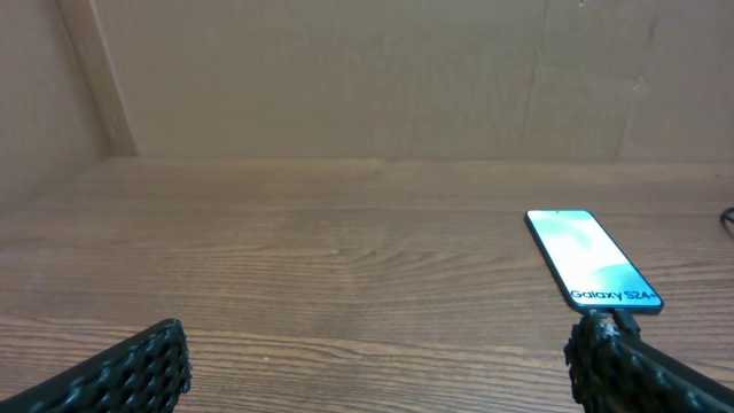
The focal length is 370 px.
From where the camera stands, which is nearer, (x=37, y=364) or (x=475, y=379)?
(x=475, y=379)

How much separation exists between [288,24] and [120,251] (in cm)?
37.8

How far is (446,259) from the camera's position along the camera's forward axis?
38.5 centimetres

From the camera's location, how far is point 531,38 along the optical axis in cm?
51.6

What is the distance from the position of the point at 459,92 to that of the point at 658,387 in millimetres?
541

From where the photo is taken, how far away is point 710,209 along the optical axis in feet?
1.477

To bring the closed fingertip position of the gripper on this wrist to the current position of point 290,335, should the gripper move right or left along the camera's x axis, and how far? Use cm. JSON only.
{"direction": "left", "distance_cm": 6.3}

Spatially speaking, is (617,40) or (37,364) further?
(617,40)

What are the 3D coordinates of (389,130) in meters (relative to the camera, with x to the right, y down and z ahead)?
(0.034, -0.124, 0.600)

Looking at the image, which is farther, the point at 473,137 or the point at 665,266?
the point at 473,137

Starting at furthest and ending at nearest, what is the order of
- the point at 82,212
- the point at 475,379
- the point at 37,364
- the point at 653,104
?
1. the point at 653,104
2. the point at 82,212
3. the point at 37,364
4. the point at 475,379

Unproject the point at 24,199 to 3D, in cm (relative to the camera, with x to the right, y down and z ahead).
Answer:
(-51.4, -1.2, 55.2)

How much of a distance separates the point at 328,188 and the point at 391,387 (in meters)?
0.319

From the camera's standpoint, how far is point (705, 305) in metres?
0.319

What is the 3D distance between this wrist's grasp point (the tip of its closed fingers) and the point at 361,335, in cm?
22.1

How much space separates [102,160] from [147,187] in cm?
18.9

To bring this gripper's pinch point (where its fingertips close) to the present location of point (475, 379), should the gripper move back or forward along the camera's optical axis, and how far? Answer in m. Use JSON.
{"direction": "forward", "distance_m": 0.172}

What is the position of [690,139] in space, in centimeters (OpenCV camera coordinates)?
(48.7, -10.2, 55.6)

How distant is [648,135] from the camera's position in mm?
560

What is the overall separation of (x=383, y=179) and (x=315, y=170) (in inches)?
4.47

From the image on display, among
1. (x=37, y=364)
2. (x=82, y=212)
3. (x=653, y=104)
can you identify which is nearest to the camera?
(x=37, y=364)

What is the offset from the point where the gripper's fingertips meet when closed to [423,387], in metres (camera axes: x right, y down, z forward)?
(0.040, 0.094, 0.168)

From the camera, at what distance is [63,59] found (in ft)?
1.945

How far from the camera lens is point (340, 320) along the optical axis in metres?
0.319

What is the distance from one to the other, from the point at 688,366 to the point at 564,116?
391 mm

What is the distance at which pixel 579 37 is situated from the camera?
1.669ft

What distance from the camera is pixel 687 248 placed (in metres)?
0.386
